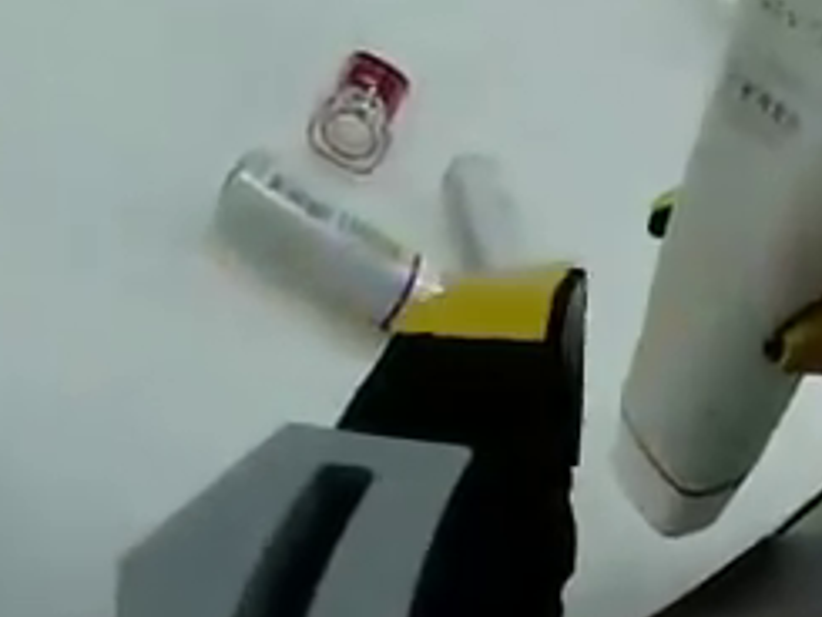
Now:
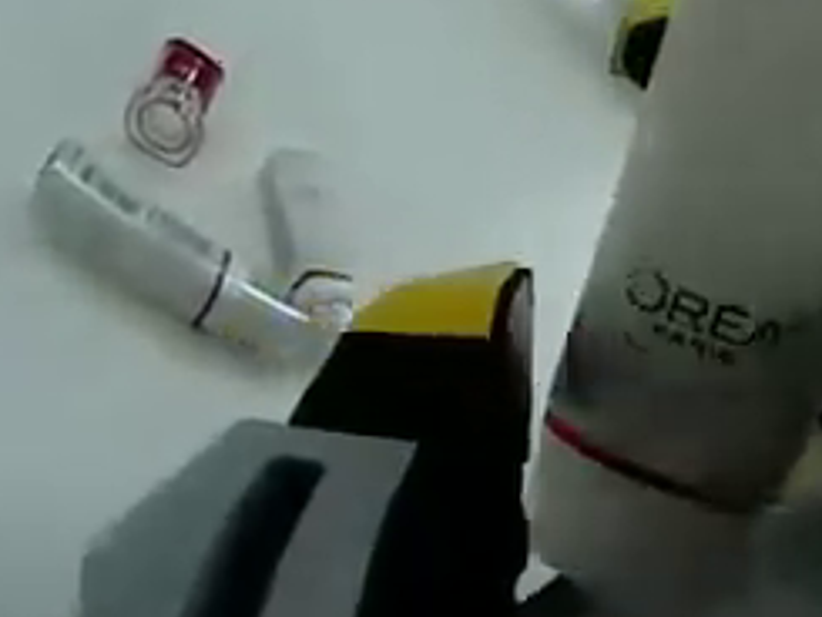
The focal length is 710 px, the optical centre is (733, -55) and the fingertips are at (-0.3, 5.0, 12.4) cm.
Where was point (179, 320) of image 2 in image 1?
[368, 322]
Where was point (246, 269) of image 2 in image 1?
[436, 272]
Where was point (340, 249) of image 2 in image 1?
[522, 251]
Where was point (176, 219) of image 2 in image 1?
[365, 225]
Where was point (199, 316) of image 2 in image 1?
[388, 318]
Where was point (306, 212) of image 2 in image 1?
[495, 216]
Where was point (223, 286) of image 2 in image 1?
[413, 289]
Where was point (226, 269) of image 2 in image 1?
[416, 272]
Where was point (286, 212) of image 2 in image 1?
[473, 216]
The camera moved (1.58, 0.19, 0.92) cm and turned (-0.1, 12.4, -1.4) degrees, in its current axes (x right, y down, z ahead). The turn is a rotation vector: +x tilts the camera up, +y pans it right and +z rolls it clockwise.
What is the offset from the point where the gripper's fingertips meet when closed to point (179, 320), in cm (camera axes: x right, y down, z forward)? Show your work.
In image 1: (368, 322)
Lens distortion: too large to triangulate
Depth by eye: about 17.8 cm
Right of the camera: about -21.0 cm
Down from the camera: about 14.2 cm
From the fingertips = (right, down, depth) - fingertips = (-21.0, 14.2, 17.8) - (-0.3, 5.0, 12.4) = (-20.7, 9.2, 5.4) cm
Would closing now pinch that exact spot? no
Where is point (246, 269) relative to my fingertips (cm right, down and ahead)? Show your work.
In image 1: (436, 272)
Lens distortion: too large to triangulate
Depth by eye: about 23.3 cm
Right of the camera: about -21.4 cm
Down from the camera: about 14.3 cm
From the fingertips = (right, down, depth) - fingertips = (-21.4, 14.3, 23.3) - (-0.3, 5.0, 12.4) = (-21.1, 9.3, 10.9) cm
Would closing now pinch that exact spot? no
